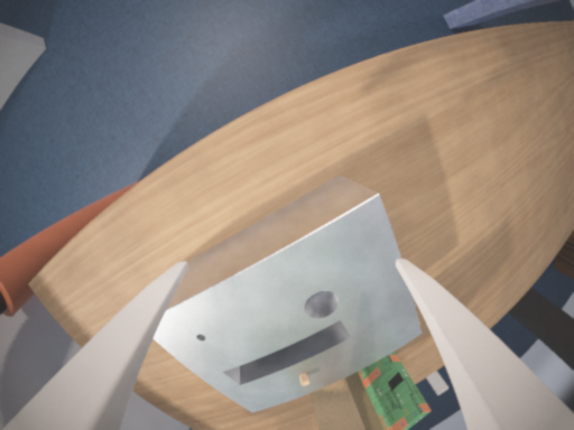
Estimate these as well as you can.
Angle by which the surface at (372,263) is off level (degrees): 0°
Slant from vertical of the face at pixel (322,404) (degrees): 0°
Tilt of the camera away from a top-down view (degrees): 19°
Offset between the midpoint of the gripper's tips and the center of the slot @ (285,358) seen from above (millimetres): 115 mm
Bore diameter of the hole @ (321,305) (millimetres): 25 mm
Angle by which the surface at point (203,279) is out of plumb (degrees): 0°
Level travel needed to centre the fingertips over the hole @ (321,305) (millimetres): 66 mm
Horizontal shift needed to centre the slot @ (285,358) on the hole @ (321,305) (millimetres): 62 mm
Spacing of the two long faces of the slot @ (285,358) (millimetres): 26 mm
